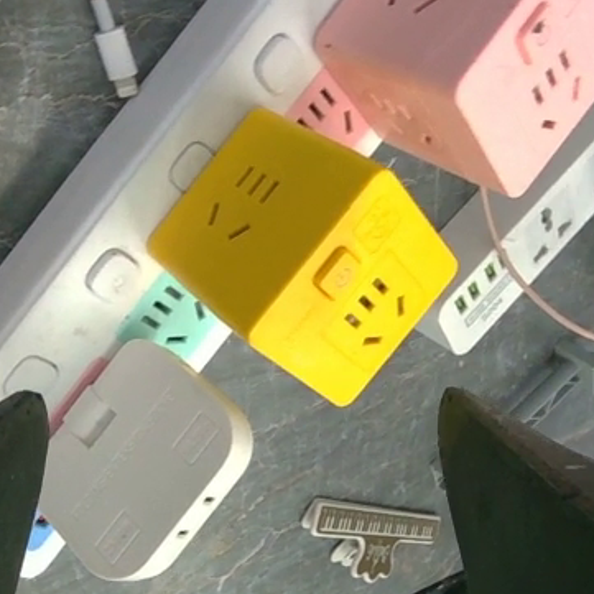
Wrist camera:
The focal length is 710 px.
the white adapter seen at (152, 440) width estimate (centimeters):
5.7
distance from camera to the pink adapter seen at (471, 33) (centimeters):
18.6
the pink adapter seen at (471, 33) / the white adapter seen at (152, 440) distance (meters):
0.146
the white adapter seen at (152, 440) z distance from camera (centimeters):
21.9
